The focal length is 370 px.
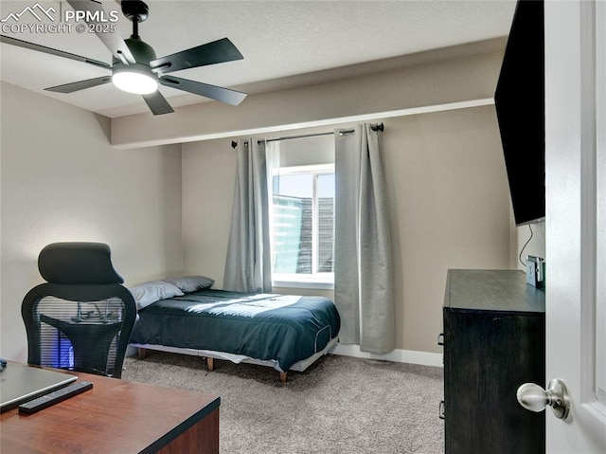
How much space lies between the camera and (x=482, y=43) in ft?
7.56

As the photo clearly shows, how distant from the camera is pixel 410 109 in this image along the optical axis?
8.74ft

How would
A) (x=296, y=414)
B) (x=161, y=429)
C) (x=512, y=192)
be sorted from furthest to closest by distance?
(x=296, y=414) > (x=512, y=192) > (x=161, y=429)

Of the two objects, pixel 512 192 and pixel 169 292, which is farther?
pixel 169 292

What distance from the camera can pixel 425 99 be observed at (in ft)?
8.53

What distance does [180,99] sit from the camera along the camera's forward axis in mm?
3318

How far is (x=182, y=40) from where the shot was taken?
7.54 feet

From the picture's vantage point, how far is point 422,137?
11.6 feet

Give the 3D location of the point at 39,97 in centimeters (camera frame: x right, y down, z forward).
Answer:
(-227, -112, 315)

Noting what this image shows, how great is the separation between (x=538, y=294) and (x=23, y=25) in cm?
292

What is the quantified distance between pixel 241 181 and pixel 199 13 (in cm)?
227

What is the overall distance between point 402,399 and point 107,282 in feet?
7.27

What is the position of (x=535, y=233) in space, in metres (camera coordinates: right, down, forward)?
(1.35, 0.04, 2.12)

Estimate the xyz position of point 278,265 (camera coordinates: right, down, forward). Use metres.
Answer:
(-0.28, 0.45, 4.24)

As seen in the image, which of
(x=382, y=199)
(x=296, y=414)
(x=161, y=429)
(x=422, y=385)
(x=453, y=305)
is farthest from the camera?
(x=382, y=199)

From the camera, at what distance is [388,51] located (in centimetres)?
242

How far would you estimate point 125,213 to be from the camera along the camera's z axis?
3939mm

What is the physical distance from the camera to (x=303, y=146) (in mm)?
4086

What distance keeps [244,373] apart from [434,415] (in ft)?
5.21

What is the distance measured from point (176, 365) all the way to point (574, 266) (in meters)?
3.50

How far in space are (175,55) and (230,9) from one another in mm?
468

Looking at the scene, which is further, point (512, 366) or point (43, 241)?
point (43, 241)

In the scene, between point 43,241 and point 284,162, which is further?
point 284,162
